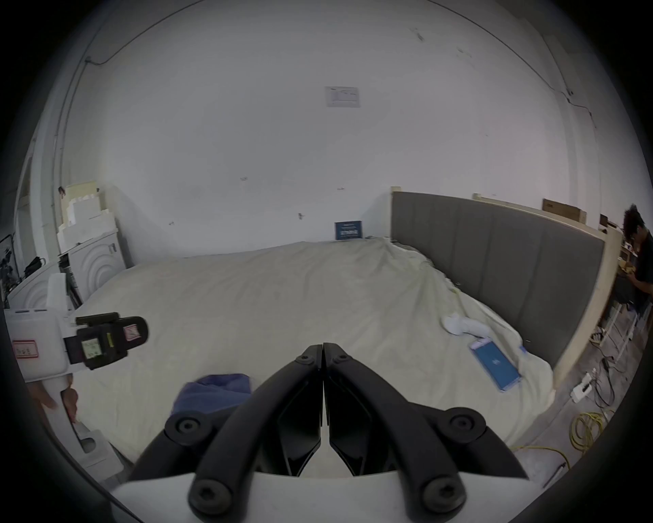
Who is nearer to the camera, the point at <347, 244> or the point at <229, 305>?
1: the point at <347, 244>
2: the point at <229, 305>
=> 2: the point at <229, 305>
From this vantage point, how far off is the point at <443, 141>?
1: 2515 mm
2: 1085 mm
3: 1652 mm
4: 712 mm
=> 2: 1085 mm
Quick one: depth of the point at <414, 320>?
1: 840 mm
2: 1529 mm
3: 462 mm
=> 3: 462 mm
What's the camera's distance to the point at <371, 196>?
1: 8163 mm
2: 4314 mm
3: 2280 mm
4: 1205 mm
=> 4: 1205 mm
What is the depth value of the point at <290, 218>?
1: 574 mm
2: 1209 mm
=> 2: 1209 mm
